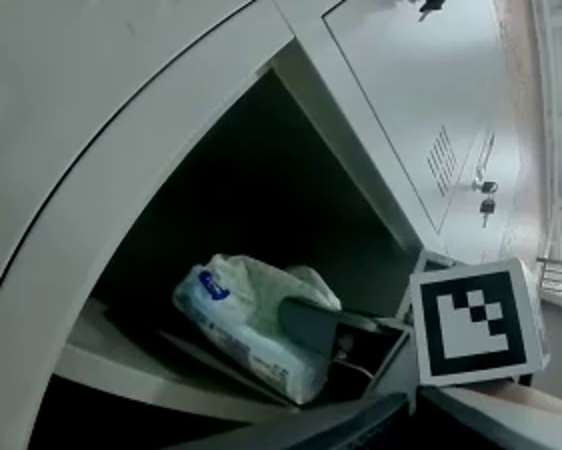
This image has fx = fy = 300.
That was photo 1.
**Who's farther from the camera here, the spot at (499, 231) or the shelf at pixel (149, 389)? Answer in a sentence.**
Between the spot at (499, 231) and the shelf at pixel (149, 389), the greater distance from the camera belongs to the spot at (499, 231).

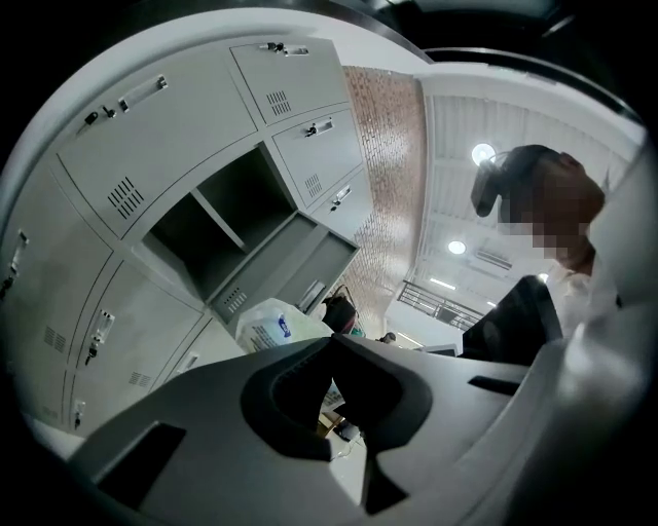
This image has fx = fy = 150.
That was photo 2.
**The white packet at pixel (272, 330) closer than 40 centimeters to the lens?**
yep

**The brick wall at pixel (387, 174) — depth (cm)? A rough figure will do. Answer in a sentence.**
The camera sees the brick wall at pixel (387, 174) at a depth of 173 centimeters.

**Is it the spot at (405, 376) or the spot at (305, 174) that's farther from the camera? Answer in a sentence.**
From the camera's viewpoint, the farther of the spot at (405, 376) and the spot at (305, 174) is the spot at (305, 174).

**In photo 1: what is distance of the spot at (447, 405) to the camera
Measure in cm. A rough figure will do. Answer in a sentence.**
The estimated depth of the spot at (447, 405) from the camera is 7 centimeters.

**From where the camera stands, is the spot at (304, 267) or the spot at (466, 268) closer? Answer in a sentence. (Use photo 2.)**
Measured from the camera, the closer of the spot at (304, 267) and the spot at (466, 268) is the spot at (304, 267).

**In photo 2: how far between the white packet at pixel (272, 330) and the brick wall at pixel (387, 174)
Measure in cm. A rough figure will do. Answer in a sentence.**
The actual distance between the white packet at pixel (272, 330) and the brick wall at pixel (387, 174) is close to 212 centimeters.

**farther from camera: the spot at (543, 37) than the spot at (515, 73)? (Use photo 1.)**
yep

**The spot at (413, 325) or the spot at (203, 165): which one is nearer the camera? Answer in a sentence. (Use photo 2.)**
Comparing the spot at (413, 325) with the spot at (203, 165), the nearer to the camera is the spot at (203, 165).

